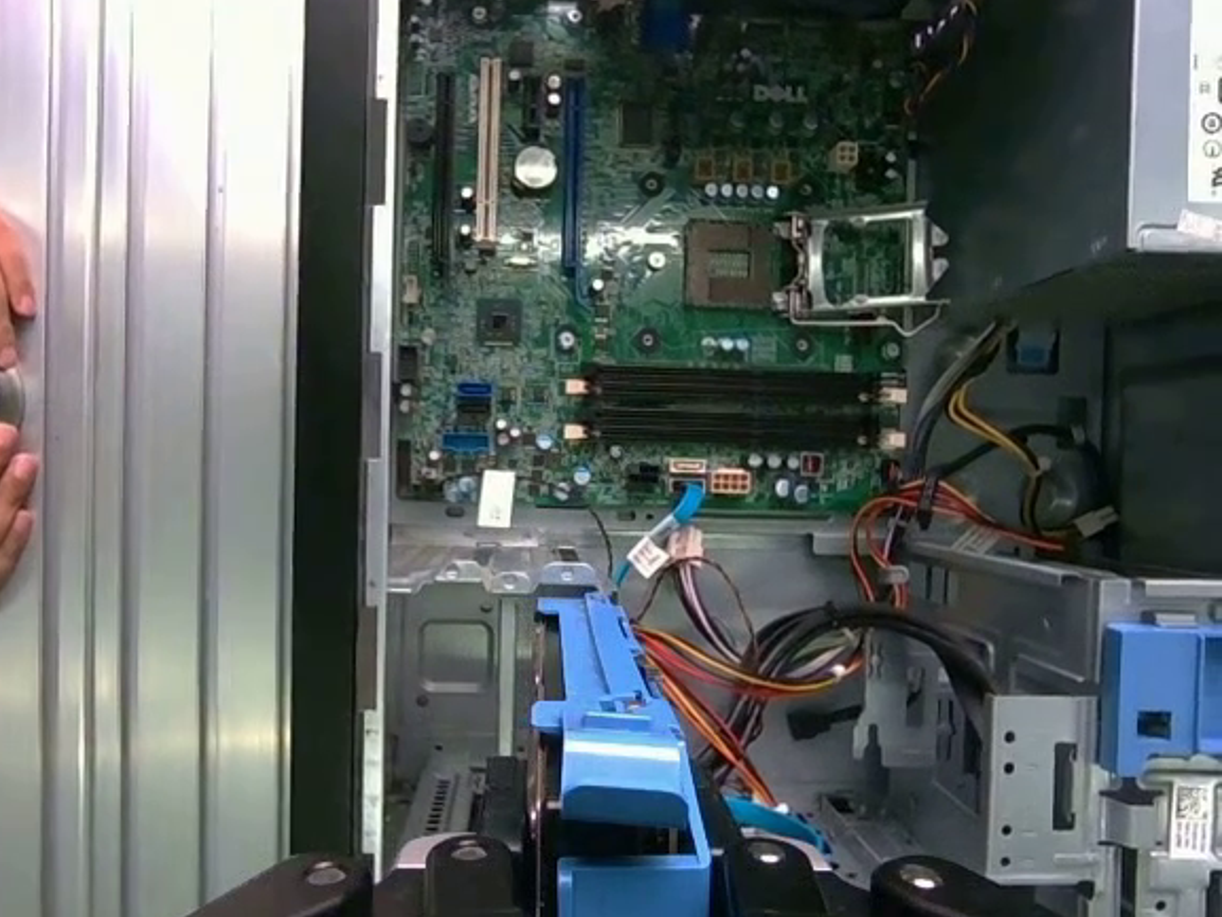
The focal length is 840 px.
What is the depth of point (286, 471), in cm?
42.1
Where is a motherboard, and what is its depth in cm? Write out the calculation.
Position in the image: (602, 348)
Opposite edges: (646, 506), (656, 36)
Span in the image = √((656 − 646)² + (506 − 36)²) = 470 px
True span ≈ 22.6 cm
Distance = focal length × true span ÷ span in the image = 840 × 22.6 ÷ 470 = 40.4 cm
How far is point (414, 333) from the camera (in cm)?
40.1
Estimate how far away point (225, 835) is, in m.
0.424
